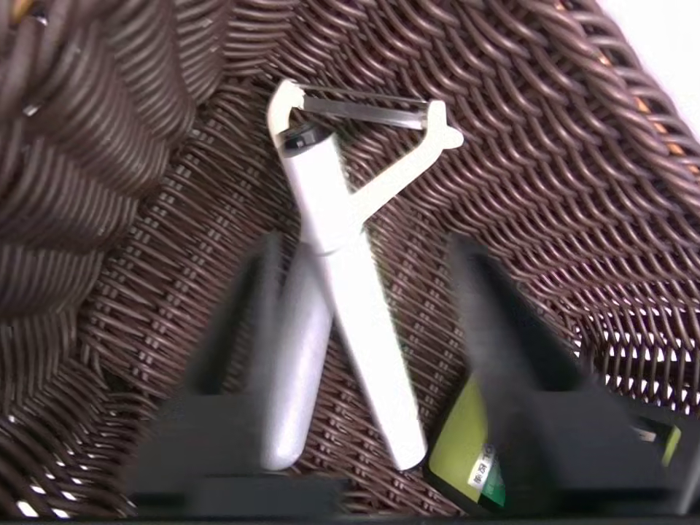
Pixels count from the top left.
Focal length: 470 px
Which one's further back, the white marker seen at (361, 307) or the spot at pixel (437, 208)?
the spot at pixel (437, 208)

In this picture, how far from the camera is the spot at pixel (339, 125)? Roughly is fine.
8 inches

Checking: how far is the spot at pixel (339, 125) from the white marker seen at (361, 307)? Roughly is fine.
3 inches

What's the range from the camera to the white Y-peeler seen at (369, 116)? Roughly is fine.
7 inches

Which is the closer of the two, the spot at pixel (251, 194) or the spot at pixel (162, 150)?
the spot at pixel (162, 150)

Quick one: depth of the spot at pixel (685, 424)? Roughly is fine.
6 inches

